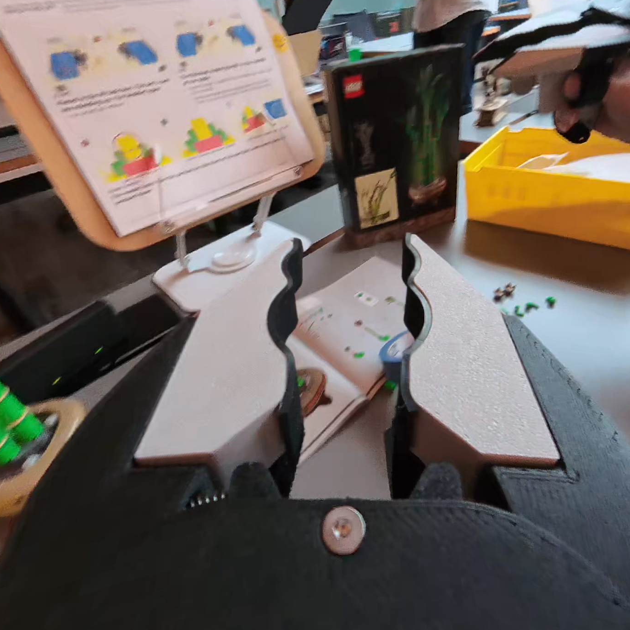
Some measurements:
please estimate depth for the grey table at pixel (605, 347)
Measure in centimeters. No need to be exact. 37cm.
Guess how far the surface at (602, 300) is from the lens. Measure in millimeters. 414mm.
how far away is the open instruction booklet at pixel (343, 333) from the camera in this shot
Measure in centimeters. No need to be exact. 45cm.
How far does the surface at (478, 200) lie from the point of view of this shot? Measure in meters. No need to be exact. 0.56m.
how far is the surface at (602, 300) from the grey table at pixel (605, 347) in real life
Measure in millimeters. 81mm.
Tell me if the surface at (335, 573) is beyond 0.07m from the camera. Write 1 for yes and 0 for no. 0
